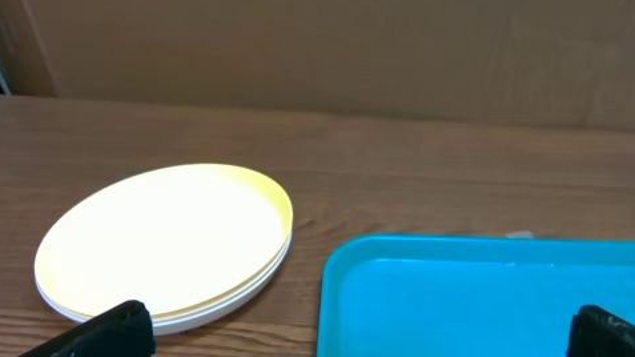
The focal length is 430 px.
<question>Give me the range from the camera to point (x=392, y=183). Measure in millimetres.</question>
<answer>462 mm</answer>
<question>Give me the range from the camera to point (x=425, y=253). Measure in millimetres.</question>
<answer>353 mm</answer>
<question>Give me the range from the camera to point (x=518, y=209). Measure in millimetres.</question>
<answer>420 mm</answer>
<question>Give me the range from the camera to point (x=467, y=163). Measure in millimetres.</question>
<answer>502 mm</answer>
